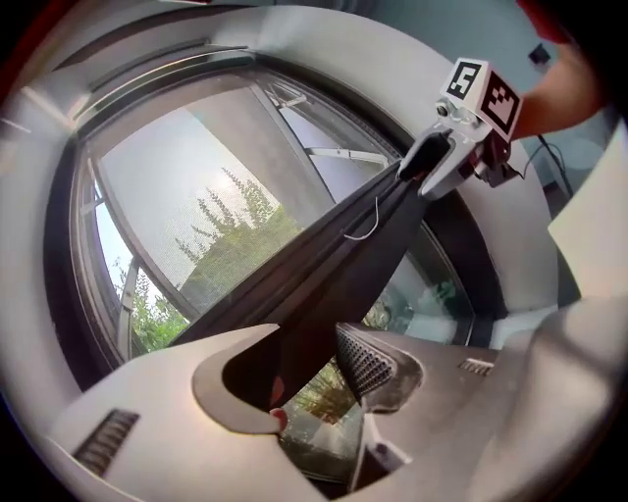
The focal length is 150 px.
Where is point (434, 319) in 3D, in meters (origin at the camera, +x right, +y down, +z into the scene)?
(0.538, 0.299, 0.514)

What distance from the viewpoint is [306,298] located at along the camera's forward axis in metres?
0.15

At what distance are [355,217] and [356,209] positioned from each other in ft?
0.05

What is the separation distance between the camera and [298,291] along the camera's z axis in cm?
15.3

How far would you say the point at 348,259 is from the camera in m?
0.18

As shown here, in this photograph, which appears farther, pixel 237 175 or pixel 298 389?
pixel 237 175

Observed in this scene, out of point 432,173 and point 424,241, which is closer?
point 432,173

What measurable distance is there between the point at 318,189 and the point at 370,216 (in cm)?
43.6

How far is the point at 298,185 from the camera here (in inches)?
21.96

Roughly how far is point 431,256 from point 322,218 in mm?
502

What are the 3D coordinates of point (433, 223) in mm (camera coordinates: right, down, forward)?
(386, -91, 394)

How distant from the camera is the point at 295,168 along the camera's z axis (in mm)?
552

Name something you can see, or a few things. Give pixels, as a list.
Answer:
- grey mesh (186, 186)

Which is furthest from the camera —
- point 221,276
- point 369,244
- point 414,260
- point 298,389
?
point 414,260

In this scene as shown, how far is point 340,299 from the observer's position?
0.17 metres

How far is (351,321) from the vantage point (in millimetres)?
169

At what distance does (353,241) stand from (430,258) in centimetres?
47.0

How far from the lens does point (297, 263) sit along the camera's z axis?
6.36 inches
